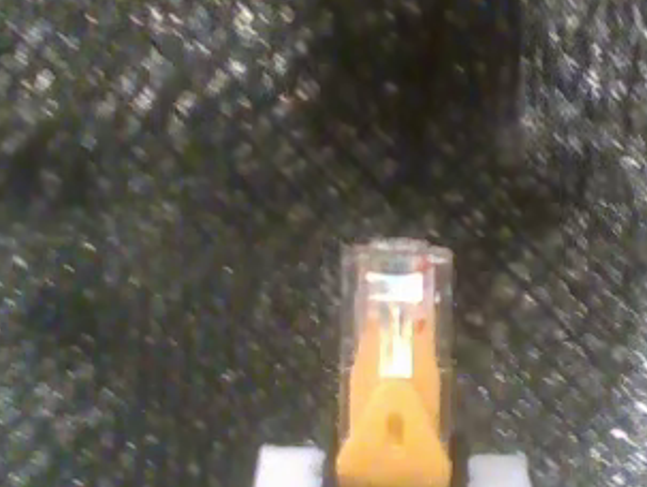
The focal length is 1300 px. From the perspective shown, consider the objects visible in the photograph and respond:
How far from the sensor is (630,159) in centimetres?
35.2

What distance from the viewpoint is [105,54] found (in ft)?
1.213

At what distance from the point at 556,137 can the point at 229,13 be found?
98mm

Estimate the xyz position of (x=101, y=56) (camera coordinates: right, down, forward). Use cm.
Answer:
(-6.2, -5.3, 37.0)

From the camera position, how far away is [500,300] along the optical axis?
1.171ft

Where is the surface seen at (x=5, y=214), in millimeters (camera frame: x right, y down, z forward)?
(-90, -8, 375)

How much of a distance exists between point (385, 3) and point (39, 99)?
0.101m

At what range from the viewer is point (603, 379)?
1.160 feet

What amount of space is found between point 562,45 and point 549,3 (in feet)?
0.040

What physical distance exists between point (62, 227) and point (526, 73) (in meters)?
0.137

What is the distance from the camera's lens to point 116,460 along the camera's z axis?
0.372 m

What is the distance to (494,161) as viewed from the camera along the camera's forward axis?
356mm

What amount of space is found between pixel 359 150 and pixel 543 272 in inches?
2.40

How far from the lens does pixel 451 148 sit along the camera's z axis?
1.173 ft

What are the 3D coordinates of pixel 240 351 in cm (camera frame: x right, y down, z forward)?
(-2.3, 3.0, 36.6)

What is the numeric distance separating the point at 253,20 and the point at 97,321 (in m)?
0.095

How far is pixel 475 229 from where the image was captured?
357mm

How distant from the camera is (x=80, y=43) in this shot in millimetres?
371
